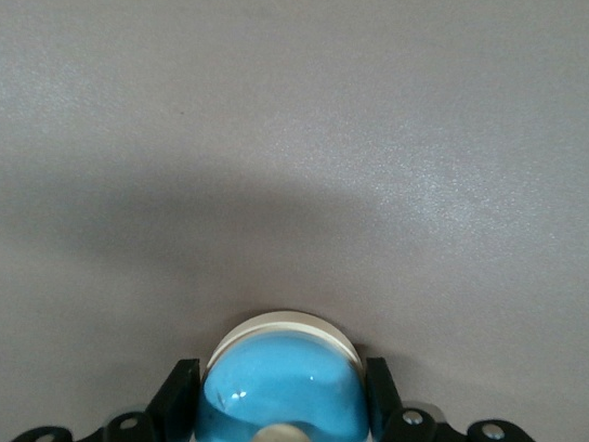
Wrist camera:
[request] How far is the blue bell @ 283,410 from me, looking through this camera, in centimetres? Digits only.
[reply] 12.0
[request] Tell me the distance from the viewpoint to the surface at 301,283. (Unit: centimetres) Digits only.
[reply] 15.9
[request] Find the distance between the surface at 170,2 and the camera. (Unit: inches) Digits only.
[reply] 6.2
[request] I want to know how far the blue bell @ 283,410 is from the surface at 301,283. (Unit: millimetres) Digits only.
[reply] 50
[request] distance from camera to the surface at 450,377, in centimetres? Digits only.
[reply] 15.7
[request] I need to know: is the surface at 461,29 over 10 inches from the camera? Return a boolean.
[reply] False
